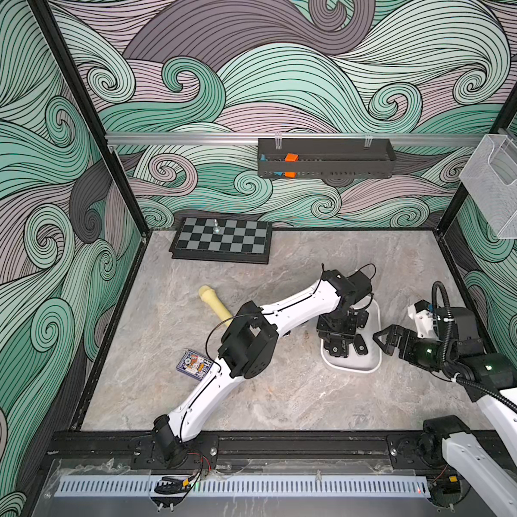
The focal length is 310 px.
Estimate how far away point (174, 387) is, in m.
0.853
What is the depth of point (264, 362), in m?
0.594
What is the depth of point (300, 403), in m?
0.825
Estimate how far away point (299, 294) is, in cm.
64.6
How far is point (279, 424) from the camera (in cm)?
79.3
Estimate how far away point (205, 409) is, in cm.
61.9
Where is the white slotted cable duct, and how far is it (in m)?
(414, 485), 0.709 m
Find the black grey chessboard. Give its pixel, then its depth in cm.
(197, 238), 115.5 cm
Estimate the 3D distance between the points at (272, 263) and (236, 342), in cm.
55.1
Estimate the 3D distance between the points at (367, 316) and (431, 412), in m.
0.299
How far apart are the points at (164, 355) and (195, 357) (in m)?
0.101
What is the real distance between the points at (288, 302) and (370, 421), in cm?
43.1
